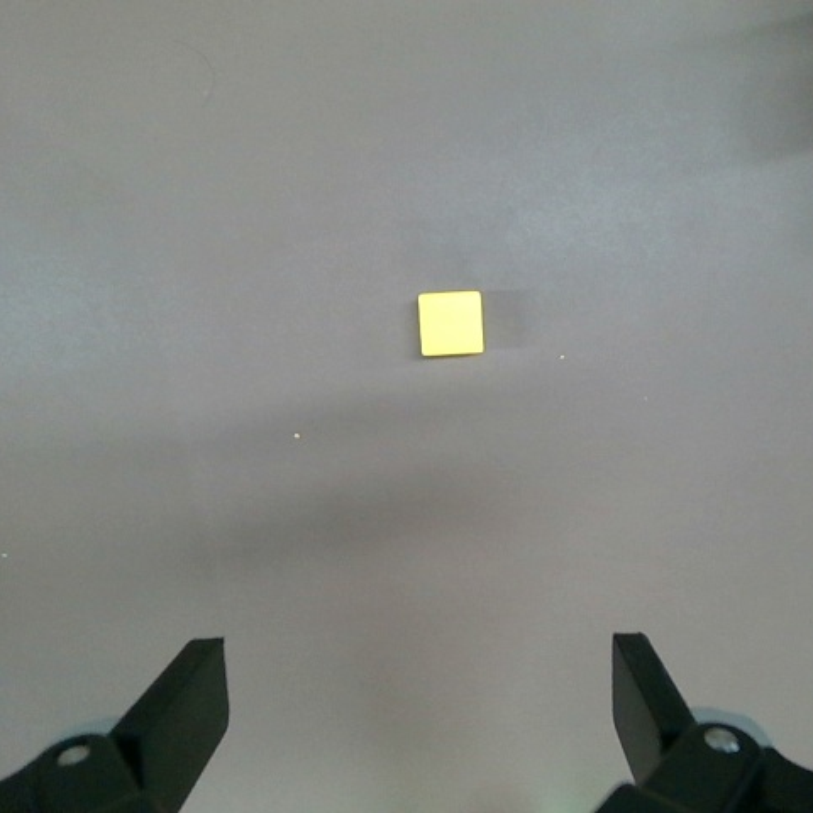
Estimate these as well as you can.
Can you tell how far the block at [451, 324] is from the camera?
I'd estimate 52.6 centimeters.
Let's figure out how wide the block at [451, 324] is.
Best guess: 5.1 centimeters.
